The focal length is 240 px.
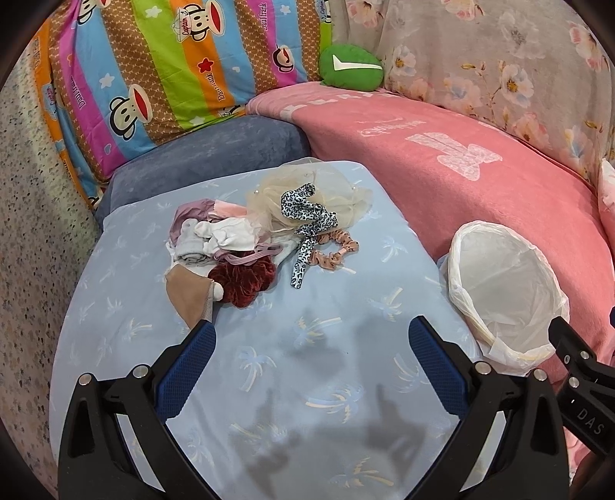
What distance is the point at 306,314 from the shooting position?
0.868ft

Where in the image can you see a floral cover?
(499,65)

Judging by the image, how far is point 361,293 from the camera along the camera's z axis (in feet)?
0.92

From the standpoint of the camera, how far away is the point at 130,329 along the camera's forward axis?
0.814ft

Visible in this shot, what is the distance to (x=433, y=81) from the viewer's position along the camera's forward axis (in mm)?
783

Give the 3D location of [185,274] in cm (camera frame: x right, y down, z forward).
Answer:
(-15.4, 2.8, 25.6)

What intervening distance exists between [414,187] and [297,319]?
383mm

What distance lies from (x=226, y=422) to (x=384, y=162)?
1.839ft

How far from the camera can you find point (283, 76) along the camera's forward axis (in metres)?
0.92

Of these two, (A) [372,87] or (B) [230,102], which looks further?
(A) [372,87]

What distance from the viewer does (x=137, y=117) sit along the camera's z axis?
616 mm

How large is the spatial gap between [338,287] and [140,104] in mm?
969

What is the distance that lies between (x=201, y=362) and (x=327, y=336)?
0.17 metres

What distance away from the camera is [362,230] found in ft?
1.17

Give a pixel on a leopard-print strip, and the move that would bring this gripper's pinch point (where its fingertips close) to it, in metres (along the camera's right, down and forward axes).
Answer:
[307, 221], offset (-0.006, -0.075, 0.180)

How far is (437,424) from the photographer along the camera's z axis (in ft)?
0.54

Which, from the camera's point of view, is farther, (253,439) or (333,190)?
(333,190)

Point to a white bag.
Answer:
[504, 289]

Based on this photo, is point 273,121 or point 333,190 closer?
point 333,190

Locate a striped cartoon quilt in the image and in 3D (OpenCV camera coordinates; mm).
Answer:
(161, 77), at (-571, -658, 571)

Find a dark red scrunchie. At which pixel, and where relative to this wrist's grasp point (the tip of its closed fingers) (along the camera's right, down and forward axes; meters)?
[243, 278], offset (-0.081, -0.003, 0.142)

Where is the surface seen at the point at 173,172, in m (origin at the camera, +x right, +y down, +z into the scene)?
(-0.412, -0.234, 0.585)

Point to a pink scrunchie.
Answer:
(338, 252)
